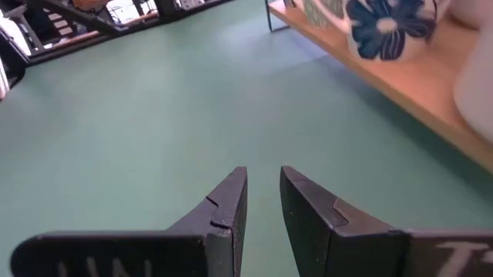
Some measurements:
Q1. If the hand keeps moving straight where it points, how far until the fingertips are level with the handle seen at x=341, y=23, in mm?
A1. 143

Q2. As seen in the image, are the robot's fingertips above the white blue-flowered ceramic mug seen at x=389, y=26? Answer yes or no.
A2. No.

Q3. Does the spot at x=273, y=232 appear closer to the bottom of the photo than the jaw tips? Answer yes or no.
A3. Yes.

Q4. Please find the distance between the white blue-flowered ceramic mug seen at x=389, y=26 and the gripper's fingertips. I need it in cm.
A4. 16.5

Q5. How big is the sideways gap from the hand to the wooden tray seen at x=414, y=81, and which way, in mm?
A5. right 121

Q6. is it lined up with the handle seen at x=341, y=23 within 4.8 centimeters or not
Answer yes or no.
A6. No.

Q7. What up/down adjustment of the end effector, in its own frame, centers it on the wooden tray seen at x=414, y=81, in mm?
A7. up 29

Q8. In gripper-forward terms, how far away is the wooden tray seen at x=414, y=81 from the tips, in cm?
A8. 10.1

